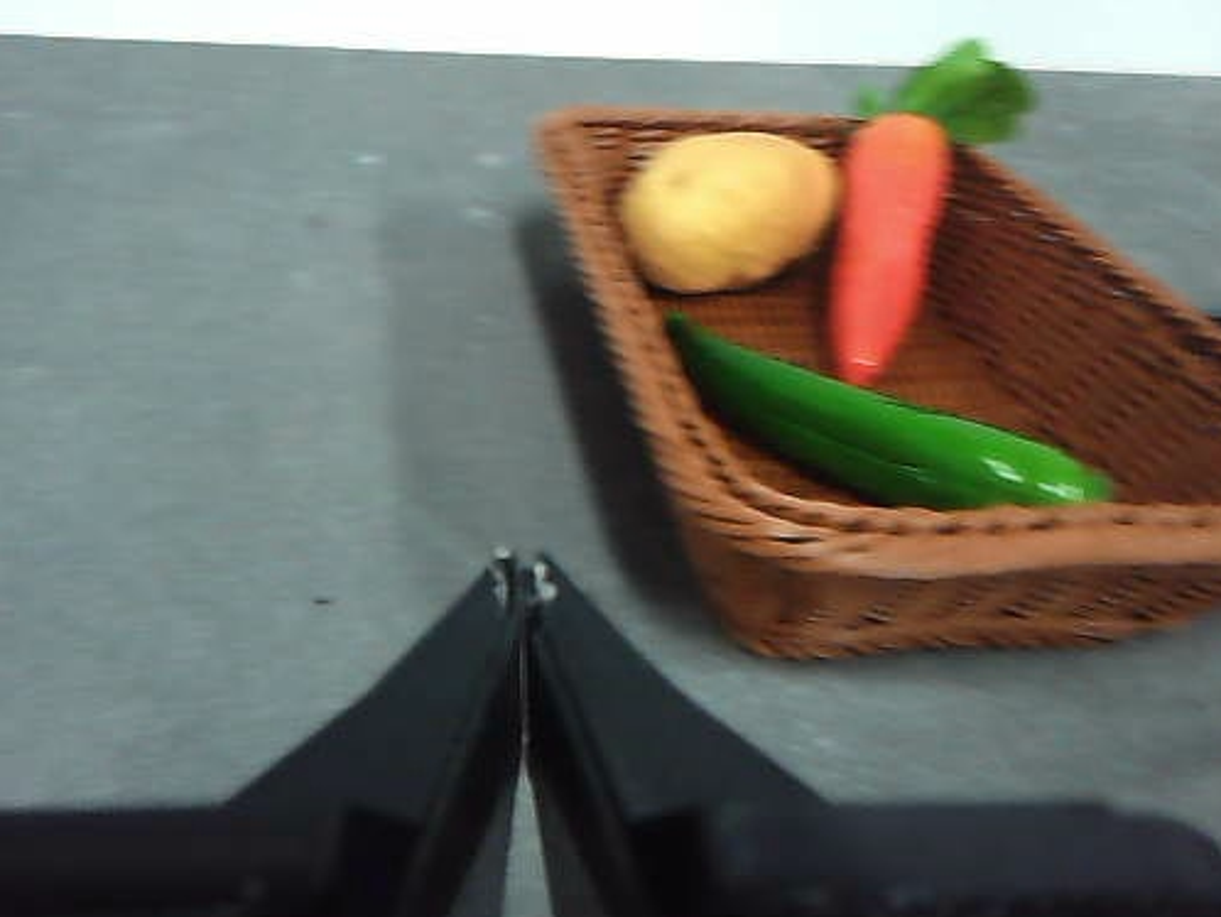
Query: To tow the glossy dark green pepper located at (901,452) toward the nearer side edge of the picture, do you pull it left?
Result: No
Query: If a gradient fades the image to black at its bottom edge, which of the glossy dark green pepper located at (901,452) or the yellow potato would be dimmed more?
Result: The glossy dark green pepper
